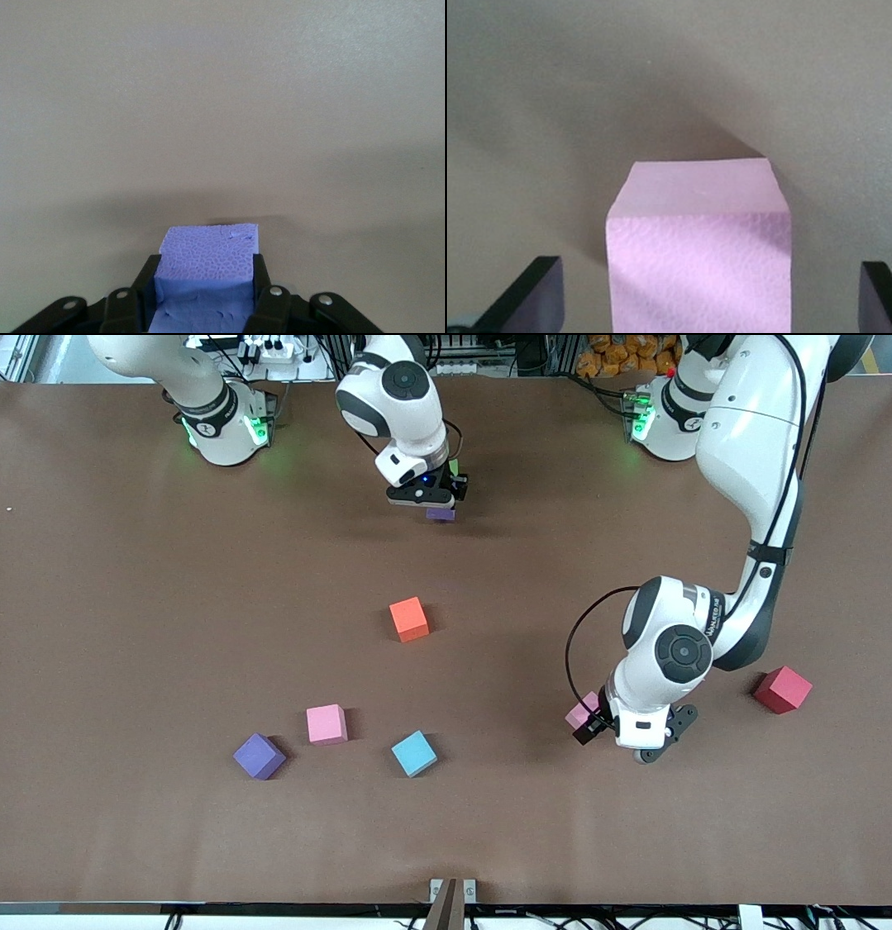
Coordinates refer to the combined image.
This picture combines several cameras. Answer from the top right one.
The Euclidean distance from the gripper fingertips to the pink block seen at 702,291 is 0.5 cm.
